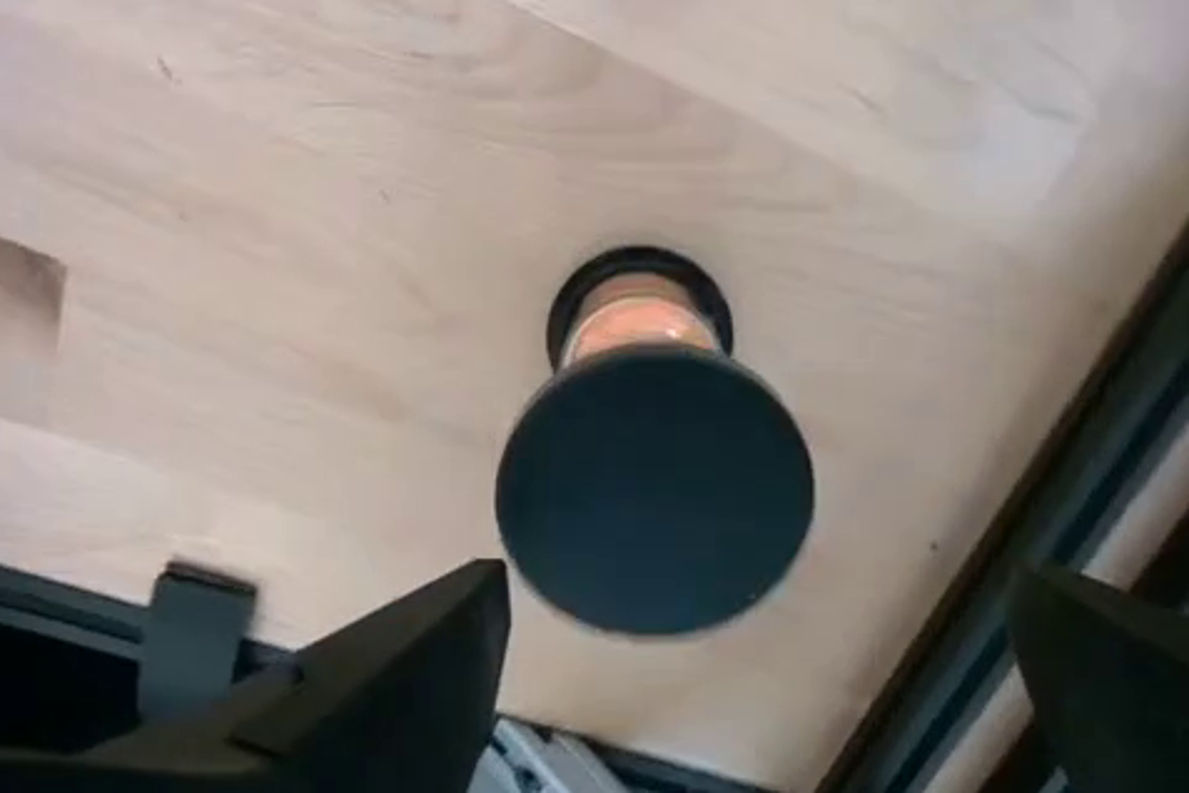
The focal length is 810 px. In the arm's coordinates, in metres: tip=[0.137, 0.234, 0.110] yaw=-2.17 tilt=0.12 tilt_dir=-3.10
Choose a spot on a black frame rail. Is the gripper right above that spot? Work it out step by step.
Black frame rail: pixel (1075, 475)
Spot straight below the gripper: (738, 515)
Error right in the picture ≈ 0.098 m
Error up in the picture ≈ -0.031 m, ignoring height (the point only appears above the landing spot because of the viewpoint)
Picture right, in the arm's axes = (cos(yaw), sin(yaw)) = (cos(-2.17), sin(-2.17)) = (-0.564, -0.826)
Picture up, in the arm's axes = (-sin(yaw), cos(yaw)) = (0.826, -0.564)
Move = error right · picture right + error up · picture up = 0.098 · (-0.564, -0.826) + (-0.031) · (0.826, -0.564) = (-0.081, -0.063) m
Target = tip + move = (0.137, 0.234) + (-0.081, -0.063) = (0.056, 0.171) m
Distance to move = √((-0.081)² + (-0.063)²) = 0.103 m
Lined up (within 0.02 m)? 0.103 ≥ 0.02, so no
